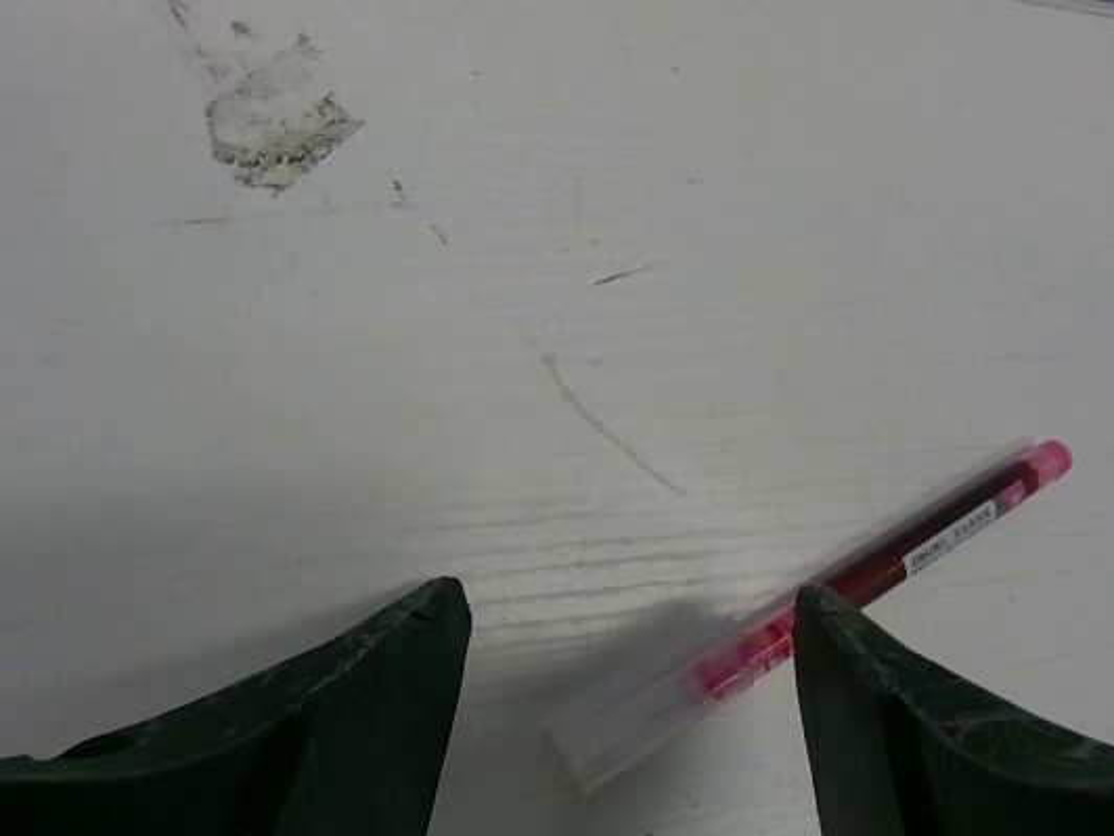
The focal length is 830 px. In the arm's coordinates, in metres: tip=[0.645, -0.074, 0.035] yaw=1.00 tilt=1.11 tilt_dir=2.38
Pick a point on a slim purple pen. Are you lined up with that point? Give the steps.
Slim purple pen: pixel (612, 723)
Spot straight below the gripper: (600, 608)
Offset right in the image ≈ 0.003 m
Offset up in the image ≈ -0.022 m
Image right, in the arm's axes = (cos(yaw), sin(yaw)) = (cos(1.00), sin(1.00)) = (0.540, 0.841)
Image up, in the arm's axes = (-sin(yaw), cos(yaw)) = (-0.841, 0.540)
Move = offset right × image right + offset up × image up = 0.003 × (0.540, 0.841) + (-0.022) × (-0.841, 0.540) = (0.020, -0.009) m
New position = tip + move = (0.645, -0.074) + (0.020, -0.009) = (0.665, -0.083) m
Distance to move = √(0.020² + (-0.009)²) = 0.022 m
Lined up (within 0.02 m)? 0.022 ≥ 0.02, so no
